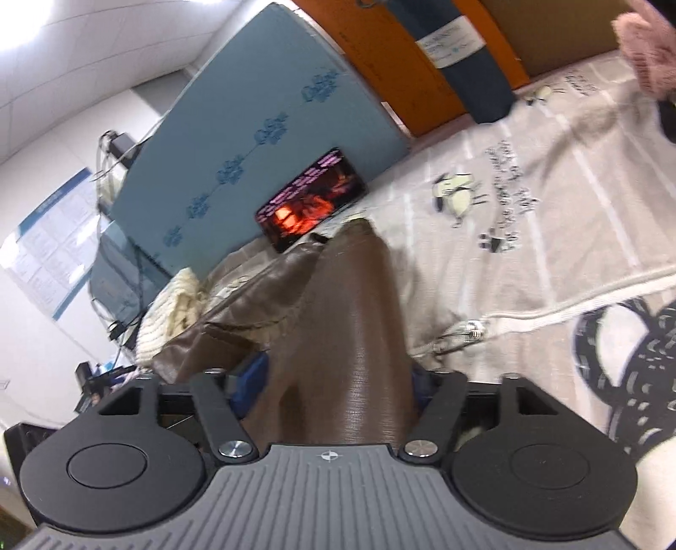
Operator: Tell me: the point at (156, 187) or the point at (503, 396), which is nearer the camera?
Robot: The point at (503, 396)
Operator: What's the camera-distance offset of the point at (515, 108) beyond the point at (538, 169)? [cm]
Robot: 8.5 centimetres
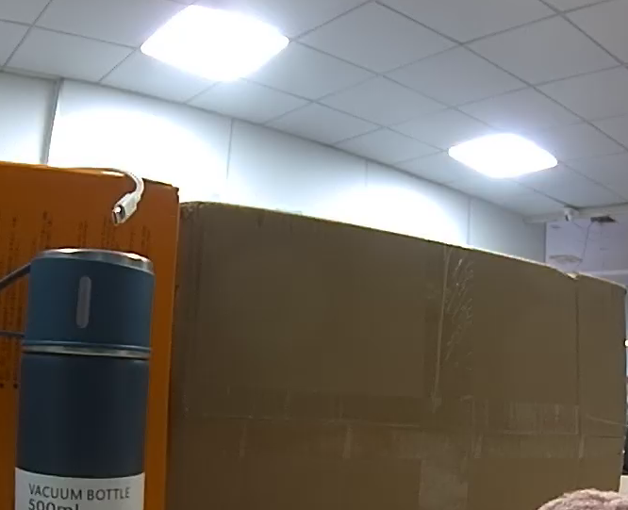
Operator: Tell me: the point at (565, 200) or the point at (584, 507), which is nearer the camera?
Robot: The point at (584, 507)
